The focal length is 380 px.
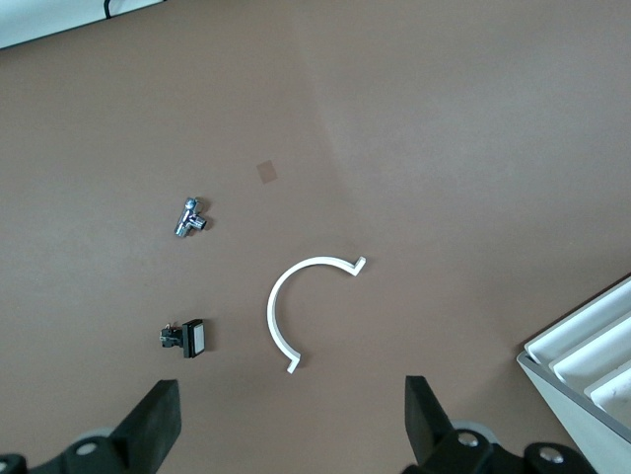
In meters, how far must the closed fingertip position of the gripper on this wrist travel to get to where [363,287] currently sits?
0.41

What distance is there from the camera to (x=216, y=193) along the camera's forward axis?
567 millimetres

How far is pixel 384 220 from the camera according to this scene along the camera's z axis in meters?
0.56

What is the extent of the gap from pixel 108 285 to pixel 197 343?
0.17 m

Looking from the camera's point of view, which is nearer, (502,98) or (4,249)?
(502,98)

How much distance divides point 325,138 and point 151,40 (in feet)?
0.98

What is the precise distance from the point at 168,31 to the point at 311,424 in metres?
0.62

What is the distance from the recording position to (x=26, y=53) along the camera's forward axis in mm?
570

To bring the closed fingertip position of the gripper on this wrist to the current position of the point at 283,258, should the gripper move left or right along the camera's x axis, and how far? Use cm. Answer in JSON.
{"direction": "left", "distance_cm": 4.2}

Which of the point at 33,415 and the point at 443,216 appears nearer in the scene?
the point at 443,216

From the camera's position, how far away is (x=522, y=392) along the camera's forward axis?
560 millimetres

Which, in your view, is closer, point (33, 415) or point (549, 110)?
point (549, 110)

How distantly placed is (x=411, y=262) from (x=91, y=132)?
51.7cm

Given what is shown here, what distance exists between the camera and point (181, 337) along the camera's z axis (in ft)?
1.82

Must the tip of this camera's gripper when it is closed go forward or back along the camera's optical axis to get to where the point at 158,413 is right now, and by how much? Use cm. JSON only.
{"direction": "back", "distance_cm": 3.5}

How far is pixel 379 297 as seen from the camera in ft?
1.85

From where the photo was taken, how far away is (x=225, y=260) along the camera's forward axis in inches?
22.45

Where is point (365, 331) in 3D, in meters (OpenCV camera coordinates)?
(0.069, 0.133, 0.566)

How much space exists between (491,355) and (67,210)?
0.67 m

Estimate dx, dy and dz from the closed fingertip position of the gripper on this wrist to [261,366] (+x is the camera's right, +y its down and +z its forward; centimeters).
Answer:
(-7.5, 12.6, 41.0)

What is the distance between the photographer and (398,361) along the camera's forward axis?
1.856 ft

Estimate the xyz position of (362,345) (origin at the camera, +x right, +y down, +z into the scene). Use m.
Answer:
(0.065, 0.154, 0.567)

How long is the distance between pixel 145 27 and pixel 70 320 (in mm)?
457

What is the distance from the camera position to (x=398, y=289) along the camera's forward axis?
1.843 ft

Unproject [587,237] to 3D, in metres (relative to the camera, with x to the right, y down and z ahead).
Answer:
(0.388, -0.006, 0.547)
